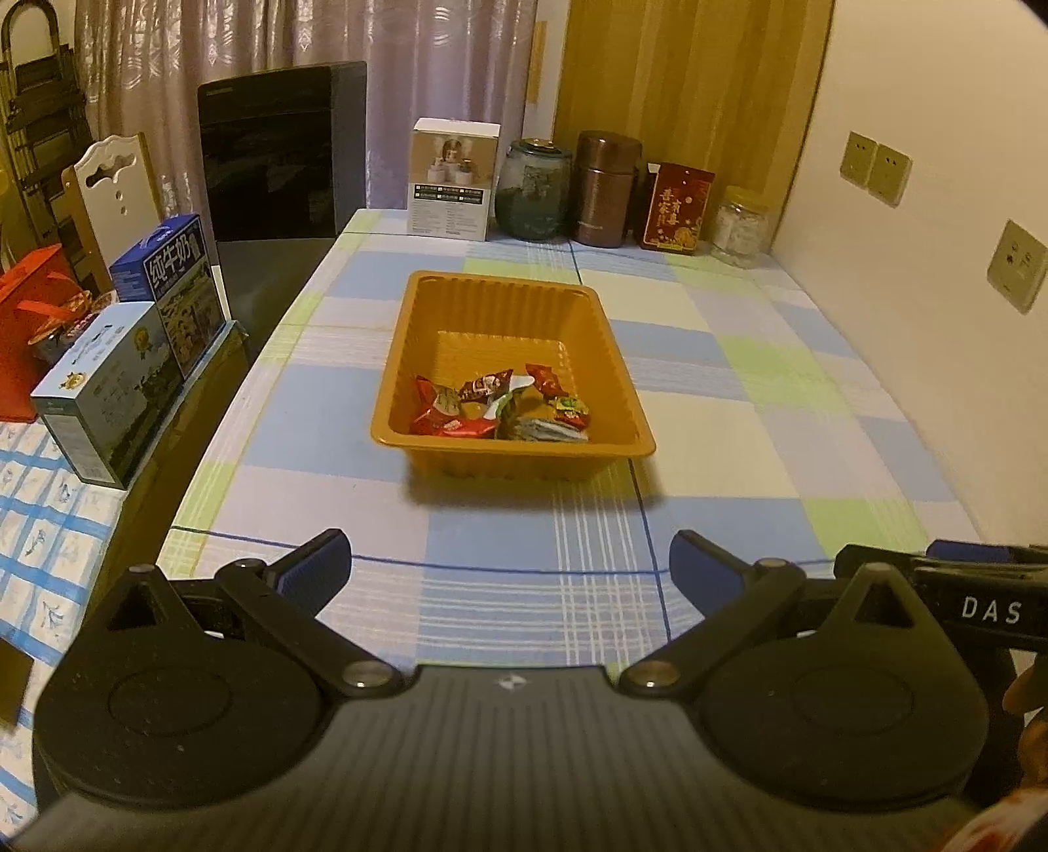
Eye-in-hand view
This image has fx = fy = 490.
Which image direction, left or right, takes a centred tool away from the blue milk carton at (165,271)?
right

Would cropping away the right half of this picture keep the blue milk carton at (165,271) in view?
yes

